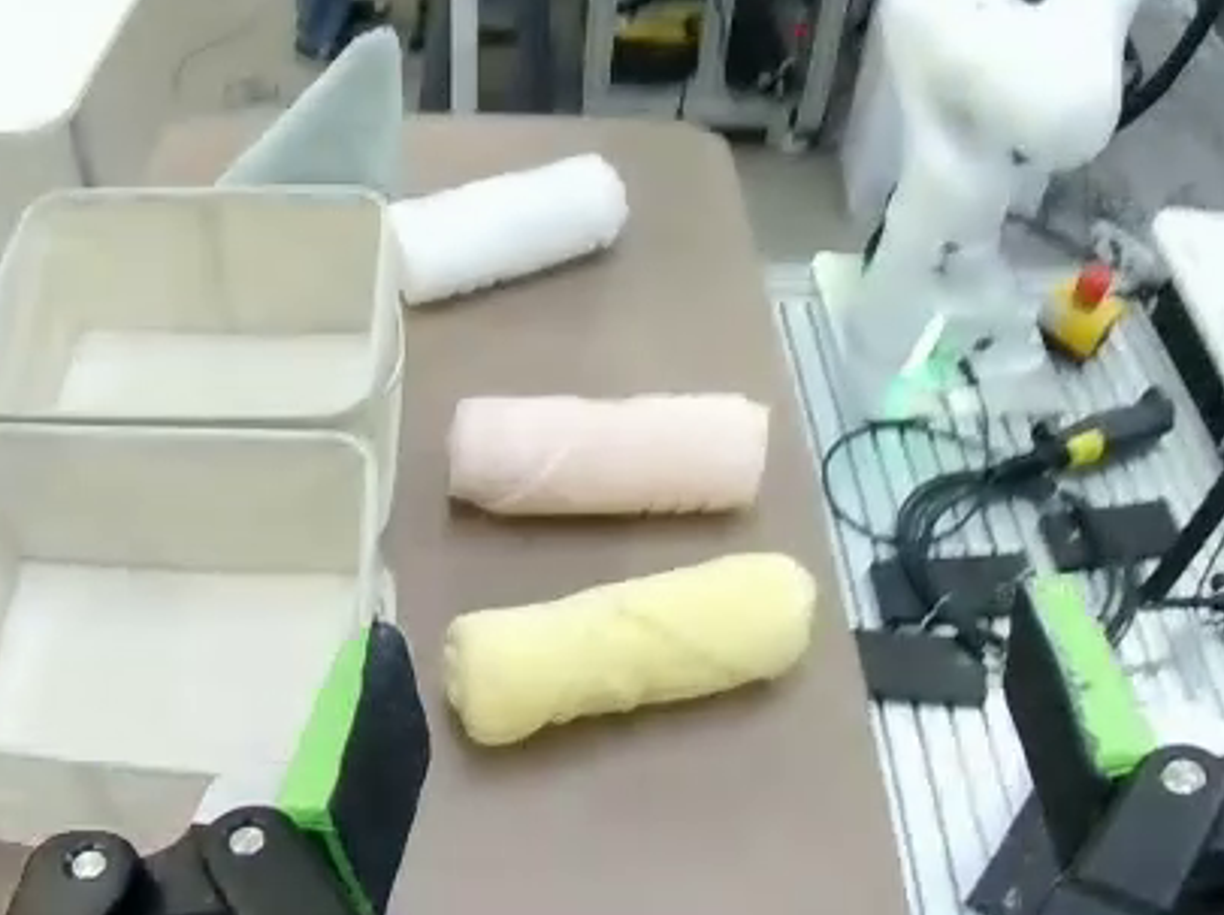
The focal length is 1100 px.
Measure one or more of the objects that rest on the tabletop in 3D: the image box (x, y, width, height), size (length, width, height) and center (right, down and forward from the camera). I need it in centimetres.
yellow rolled towel: [444, 553, 372, 193], [22.2, 7.0, 7.6], [1.1, 12.7, 66.6] cm

